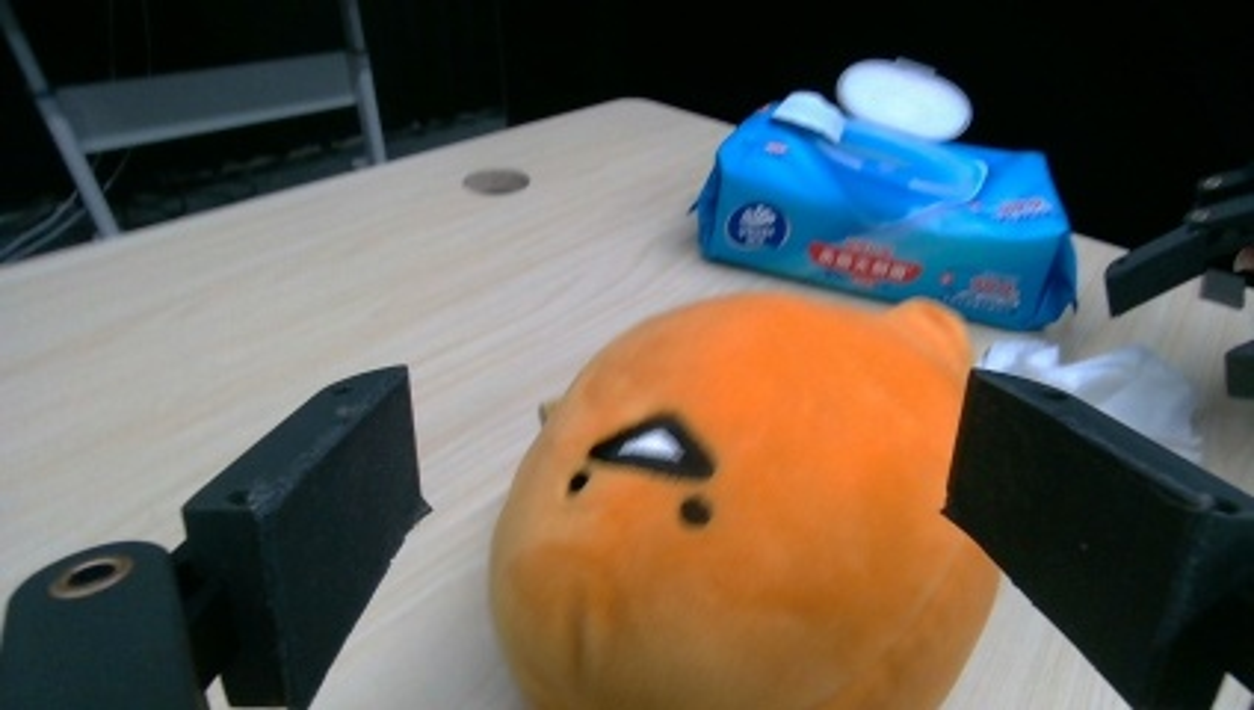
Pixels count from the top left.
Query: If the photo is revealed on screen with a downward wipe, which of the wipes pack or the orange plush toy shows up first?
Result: the wipes pack
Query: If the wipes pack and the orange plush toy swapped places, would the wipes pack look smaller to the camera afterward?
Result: no
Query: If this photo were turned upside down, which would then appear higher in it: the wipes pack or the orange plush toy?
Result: the orange plush toy
